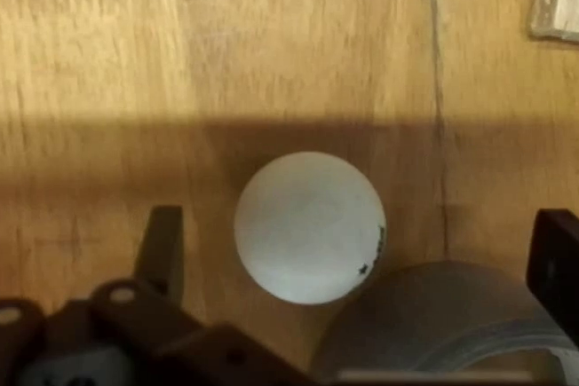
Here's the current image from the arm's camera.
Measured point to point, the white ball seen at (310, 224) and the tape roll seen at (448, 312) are 1.7 inches apart.
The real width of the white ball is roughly 1.5 inches.
